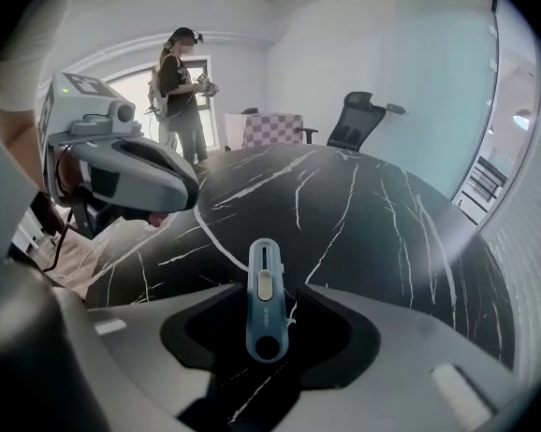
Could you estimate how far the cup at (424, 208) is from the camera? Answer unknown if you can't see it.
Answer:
unknown
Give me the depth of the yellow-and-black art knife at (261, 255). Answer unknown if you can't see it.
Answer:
unknown
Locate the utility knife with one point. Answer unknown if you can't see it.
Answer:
(264, 301)
